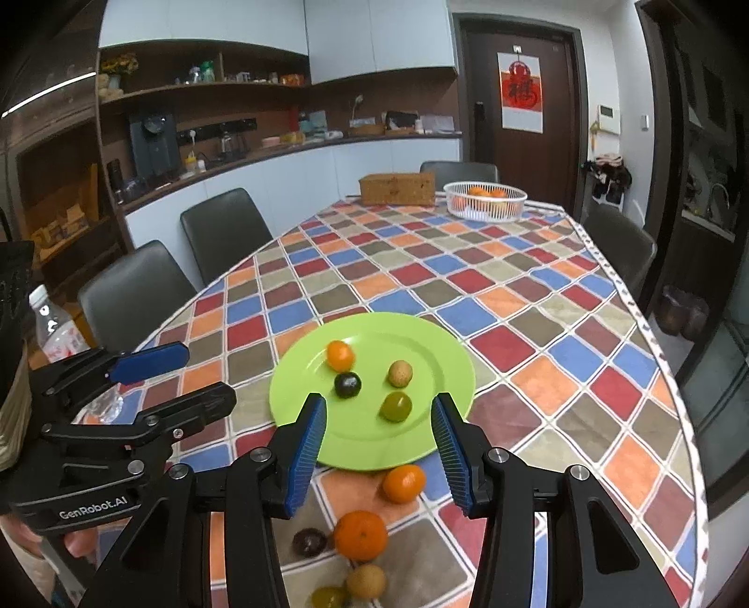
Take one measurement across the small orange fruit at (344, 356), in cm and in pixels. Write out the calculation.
Actual size ≈ 3.3 cm
Edge pixels: (325, 356), (355, 356)
Apparent size = 355 − 325 = 30 px
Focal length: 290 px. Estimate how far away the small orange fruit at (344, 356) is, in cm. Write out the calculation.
Distance from the camera = focal length × actual size / apparent size = 290 × 3.3 / 30 = 31.9 cm
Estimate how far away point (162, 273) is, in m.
0.724
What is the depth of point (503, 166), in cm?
189.7
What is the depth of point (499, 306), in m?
0.412
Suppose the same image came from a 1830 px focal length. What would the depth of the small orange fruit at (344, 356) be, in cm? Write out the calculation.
Distance from the camera = focal length × actual size / apparent size = 1830 × 3.3 / 30 = 201.3 cm
